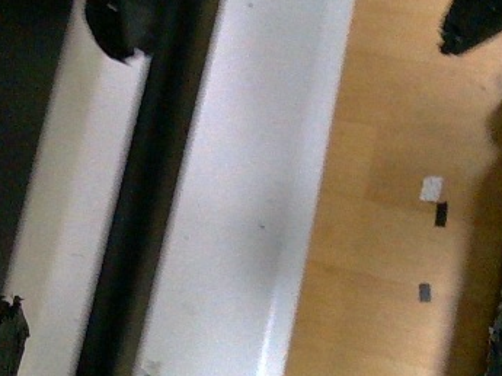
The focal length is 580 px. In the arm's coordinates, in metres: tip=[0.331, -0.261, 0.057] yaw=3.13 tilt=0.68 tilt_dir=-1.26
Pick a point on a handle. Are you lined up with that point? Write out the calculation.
Handle: at (144, 204)
Going straight down, the gripper lands at: (298, 274)
Error right in the picture ≈ -0.011 m
Error up in the picture ≈ 0.016 m
Picture right, in the arm's axes = (cos(yaw), sin(yaw)) = (cos(3.13), sin(3.13)) = (-1.000, 0.012)
Picture up, in the arm's axes = (-sin(yaw), cos(yaw)) = (-0.012, -1.000)
Move = error right × picture right + error up × picture up = -0.011 × (-1.000, 0.012) + 0.016 × (-0.012, -1.000) = (0.011, -0.016) m
Target = tip + move = (0.331, -0.261) + (0.011, -0.016) = (0.342, -0.277) m
Length of the move = √(0.011² + (-0.016)²) = 0.019 m
Lined up (within 0.02 m)? 0.019 < 0.02, so yes
